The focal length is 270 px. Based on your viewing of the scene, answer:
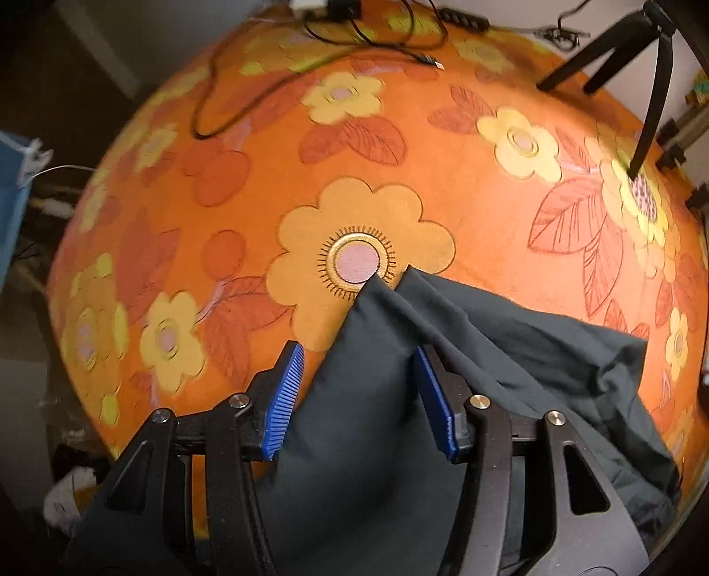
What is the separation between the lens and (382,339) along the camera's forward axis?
13.4cm

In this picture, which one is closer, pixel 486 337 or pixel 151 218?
pixel 486 337

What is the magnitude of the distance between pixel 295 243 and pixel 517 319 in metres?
0.131

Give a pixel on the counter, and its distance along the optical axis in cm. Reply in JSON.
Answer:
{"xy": [399, 186], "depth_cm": 15.5}

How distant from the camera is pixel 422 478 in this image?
0.373 ft

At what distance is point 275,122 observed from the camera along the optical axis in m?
0.181

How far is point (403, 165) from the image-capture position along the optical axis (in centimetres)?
15.8

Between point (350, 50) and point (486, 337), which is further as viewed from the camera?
point (350, 50)

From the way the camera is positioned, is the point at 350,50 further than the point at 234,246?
Yes

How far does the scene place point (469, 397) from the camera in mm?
77

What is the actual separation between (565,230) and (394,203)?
117mm

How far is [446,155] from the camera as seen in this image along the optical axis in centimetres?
15.6

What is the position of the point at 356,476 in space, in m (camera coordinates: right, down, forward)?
(0.001, 0.102, 0.118)

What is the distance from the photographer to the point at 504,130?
0.157 m

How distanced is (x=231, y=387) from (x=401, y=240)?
5.16 inches

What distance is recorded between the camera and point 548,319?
0.123 meters

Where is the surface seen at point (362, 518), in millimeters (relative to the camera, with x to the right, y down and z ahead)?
(4, 131, 110)

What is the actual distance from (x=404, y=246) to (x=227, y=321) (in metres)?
0.112
